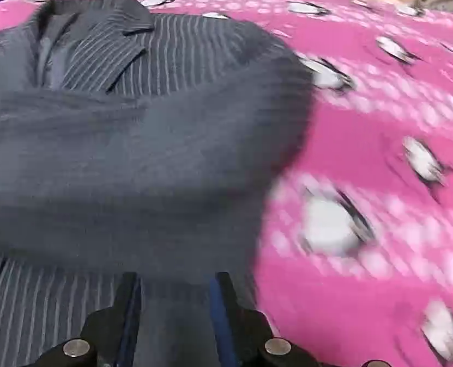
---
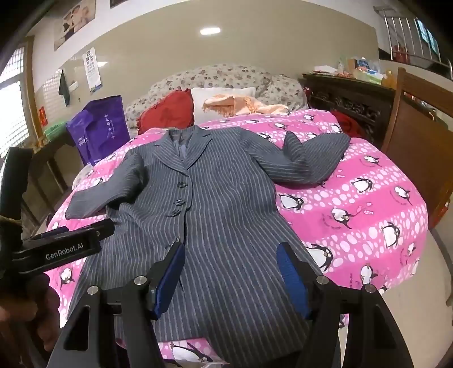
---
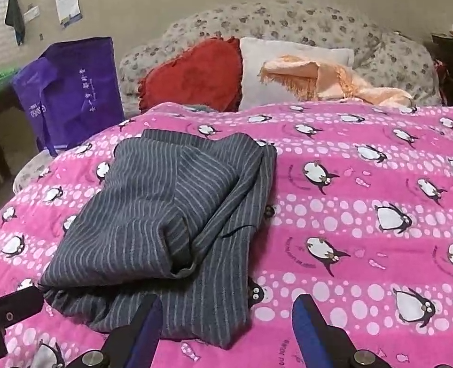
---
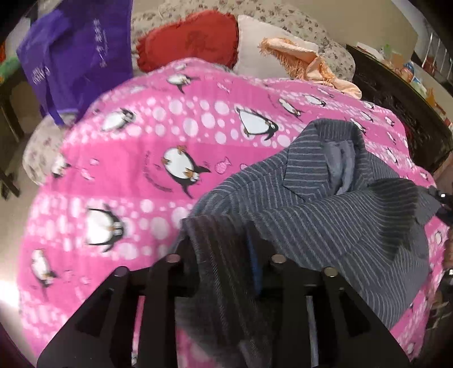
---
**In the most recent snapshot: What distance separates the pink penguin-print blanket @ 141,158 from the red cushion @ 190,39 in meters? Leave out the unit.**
0.586

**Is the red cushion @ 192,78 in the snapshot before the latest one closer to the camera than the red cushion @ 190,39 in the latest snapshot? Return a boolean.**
false

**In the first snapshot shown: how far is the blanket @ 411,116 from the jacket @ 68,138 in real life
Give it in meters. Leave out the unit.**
0.289

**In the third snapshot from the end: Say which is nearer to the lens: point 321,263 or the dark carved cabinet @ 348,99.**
point 321,263

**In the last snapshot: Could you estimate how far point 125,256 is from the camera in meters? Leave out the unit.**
0.135

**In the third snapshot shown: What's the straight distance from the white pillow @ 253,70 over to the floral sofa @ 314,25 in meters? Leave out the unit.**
0.324

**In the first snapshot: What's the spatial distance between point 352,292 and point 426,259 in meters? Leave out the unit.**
0.065

